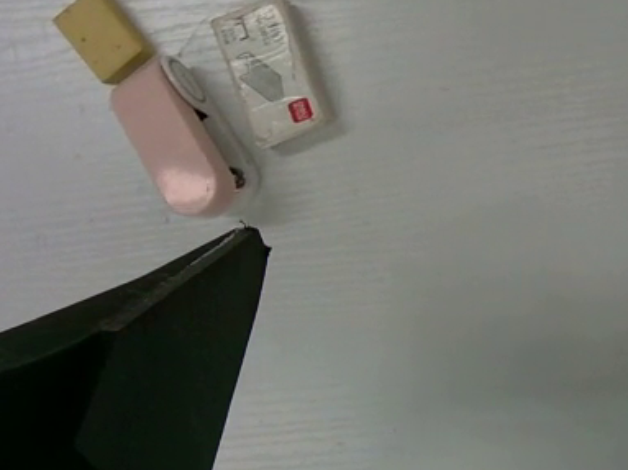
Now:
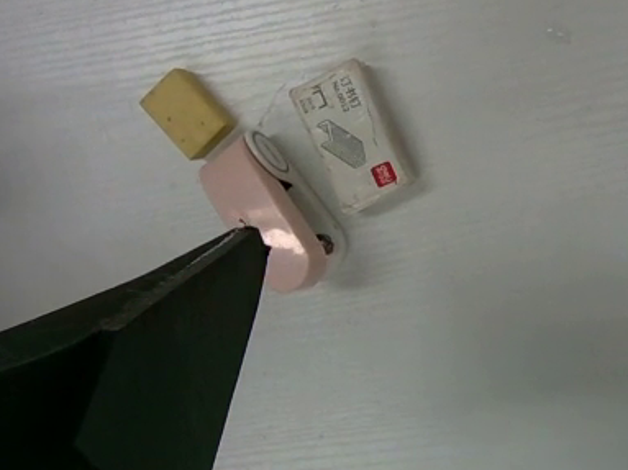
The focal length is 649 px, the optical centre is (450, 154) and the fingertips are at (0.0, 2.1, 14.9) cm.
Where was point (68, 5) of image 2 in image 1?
out of view
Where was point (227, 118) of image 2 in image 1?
[144, 44]
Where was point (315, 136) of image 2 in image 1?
[234, 68]
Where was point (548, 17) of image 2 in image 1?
out of view
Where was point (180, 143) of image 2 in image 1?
[92, 65]
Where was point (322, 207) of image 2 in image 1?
[235, 139]
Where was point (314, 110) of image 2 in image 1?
[234, 42]
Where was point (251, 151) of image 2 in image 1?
[168, 79]
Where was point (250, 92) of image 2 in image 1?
[171, 21]
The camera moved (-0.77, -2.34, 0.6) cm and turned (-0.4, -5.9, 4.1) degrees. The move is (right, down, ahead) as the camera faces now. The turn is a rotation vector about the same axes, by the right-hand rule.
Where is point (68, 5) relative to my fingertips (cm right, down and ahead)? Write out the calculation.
Same point in image 1: out of view, so can't triangulate
Estimated depth ≈ 27.6 cm
Right of the camera ≈ -16.5 cm
Down from the camera ≈ -6.4 cm
From the fingertips = (right, down, depth) - fingertips = (-16.5, -6.4, 27.6) - (0.0, 2.1, 14.9) = (-16.5, -8.5, 12.7) cm
Between the fingers? no
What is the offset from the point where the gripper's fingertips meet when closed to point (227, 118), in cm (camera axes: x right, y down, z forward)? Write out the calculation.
Same point in image 1: (144, 44)
Lens distortion: small
With the camera's turn undone = (144, 44) rotated by (0.4, 5.9, -4.1) degrees = (215, 63)
Parallax in y = 63 - 118 = -55 px
Pixels from centre = 63 - 154 = -91 px
Depth = (focal length · move down - pixels from centre · move ahead) / parallax = (649 · (-2.34) - (-91) · 0.6) / (-55) = (-1518.66 - (-54.6)) / (-55) = -1464.06 / (-55) = 26.6 cm
Right of the camera = (x - centre x) · depth / focal length = (227 - 450) · 26.6 / 649 = -9.1 cm
Down from the camera = (y - centre y) · depth / focal length = (118 - 154) · 26.6 / 649 = -1.5 cm
From the fingertips = (right, down, depth) - fingertips = (-9.1, -1.5, 26.6) - (0.0, 2.1, 14.9) = (-9.1, -3.6, 11.7) cm
Between the fingers? no
